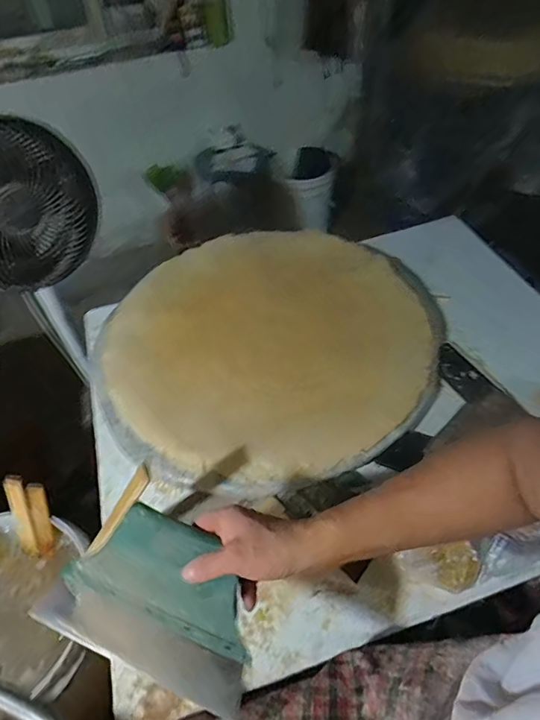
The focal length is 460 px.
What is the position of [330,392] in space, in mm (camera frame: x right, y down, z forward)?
(107, 58, 815)

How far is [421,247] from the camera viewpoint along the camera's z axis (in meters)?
1.232

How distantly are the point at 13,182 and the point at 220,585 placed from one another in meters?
0.730

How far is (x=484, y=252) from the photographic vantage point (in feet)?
3.678

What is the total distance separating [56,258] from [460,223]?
0.915 metres

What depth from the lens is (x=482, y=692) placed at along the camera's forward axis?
1.000 feet

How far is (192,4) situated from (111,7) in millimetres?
317

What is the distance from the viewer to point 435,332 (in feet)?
3.018

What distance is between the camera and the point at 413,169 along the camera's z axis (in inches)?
65.43

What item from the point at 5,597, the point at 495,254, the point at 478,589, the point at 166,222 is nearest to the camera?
the point at 478,589

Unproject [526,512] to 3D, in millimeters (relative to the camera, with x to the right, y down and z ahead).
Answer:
(214, 127, 382)

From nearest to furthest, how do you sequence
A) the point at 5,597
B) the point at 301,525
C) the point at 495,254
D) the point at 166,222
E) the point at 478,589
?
the point at 301,525
the point at 478,589
the point at 5,597
the point at 495,254
the point at 166,222

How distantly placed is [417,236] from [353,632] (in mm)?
950

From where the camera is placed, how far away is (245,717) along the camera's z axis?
1.597 feet

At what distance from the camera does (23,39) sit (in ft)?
5.859

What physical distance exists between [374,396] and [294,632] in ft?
1.290

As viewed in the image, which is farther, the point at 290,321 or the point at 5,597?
the point at 290,321

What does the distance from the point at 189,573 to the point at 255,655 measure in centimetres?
26.0

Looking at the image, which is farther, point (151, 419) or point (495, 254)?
point (495, 254)

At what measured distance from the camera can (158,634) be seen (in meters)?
0.403

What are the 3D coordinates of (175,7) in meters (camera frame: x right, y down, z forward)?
(-0.379, -1.419, 1.837)

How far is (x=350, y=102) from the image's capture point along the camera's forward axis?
5.999ft

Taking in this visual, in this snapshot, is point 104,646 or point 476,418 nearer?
point 104,646
